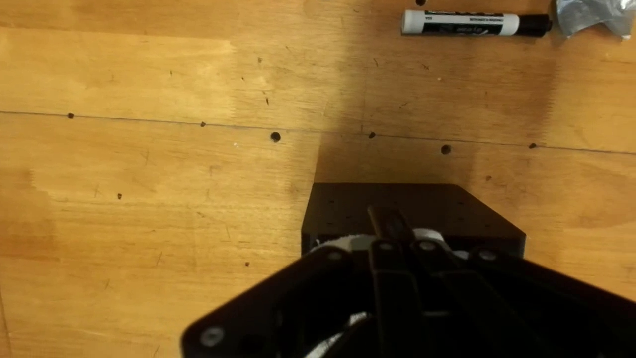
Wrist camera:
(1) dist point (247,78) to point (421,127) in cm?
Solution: 16.5
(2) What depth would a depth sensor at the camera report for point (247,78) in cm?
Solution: 33.3
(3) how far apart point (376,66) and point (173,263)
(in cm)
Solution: 28.1
